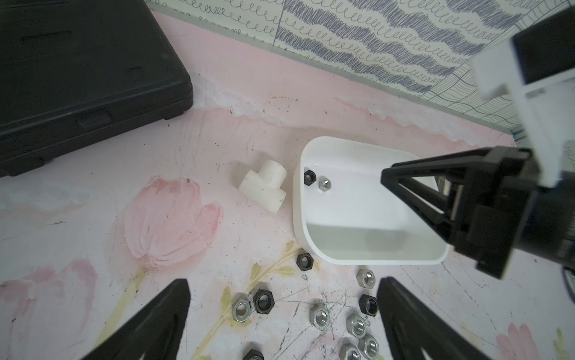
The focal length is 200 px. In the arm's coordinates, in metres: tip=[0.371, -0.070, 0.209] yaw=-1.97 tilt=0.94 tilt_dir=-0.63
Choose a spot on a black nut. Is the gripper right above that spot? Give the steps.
Black nut: at (264, 303)
Spot straight below the gripper: (242, 281)
Offset right in the picture ≈ 0.029 m
Offset up in the picture ≈ -0.023 m
Picture right, in the arm's axes = (cos(yaw), sin(yaw)) = (cos(-1.97), sin(-1.97)) = (-0.389, -0.921)
Picture up, in the arm's axes = (-sin(yaw), cos(yaw)) = (0.921, -0.389)
Move = offset right × picture right + offset up × picture up = 0.029 × (-0.389, -0.921) + (-0.023) × (0.921, -0.389) = (-0.032, -0.018) m
New position = tip + move = (0.371, -0.070) + (-0.032, -0.018) = (0.339, -0.088) m
Distance to move = √((-0.032)² + (-0.018)²) = 0.037 m
Lined up (within 0.02 m)? 0.037 ≥ 0.02, so no
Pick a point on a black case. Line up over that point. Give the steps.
Black case: at (94, 76)
Spot straight below the gripper: (242, 281)
Offset right in the picture ≈ -0.194 m
Offset up in the picture ≈ 0.203 m
Picture right, in the arm's axes = (cos(yaw), sin(yaw)) = (cos(-1.97), sin(-1.97)) = (-0.389, -0.921)
Picture up, in the arm's axes = (-sin(yaw), cos(yaw)) = (0.921, -0.389)
Move = offset right × picture right + offset up × picture up = -0.194 × (-0.389, -0.921) + 0.203 × (0.921, -0.389) = (0.262, 0.100) m
New position = tip + move = (0.371, -0.070) + (0.262, 0.100) = (0.633, 0.030) m
Distance to move = √(0.262² + 0.100²) = 0.280 m
Already lined up (within 0.02 m)? 0.280 ≥ 0.02, so no
